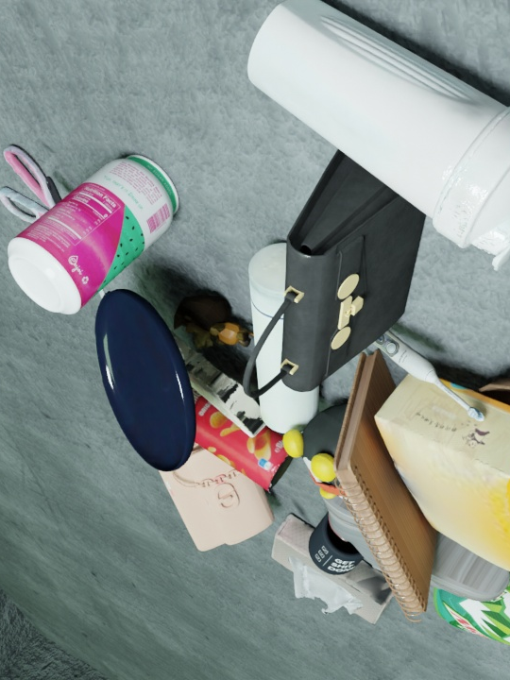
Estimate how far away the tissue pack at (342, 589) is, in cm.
122.1
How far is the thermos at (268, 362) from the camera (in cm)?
87.4
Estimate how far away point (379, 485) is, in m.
0.83
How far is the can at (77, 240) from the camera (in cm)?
84.1
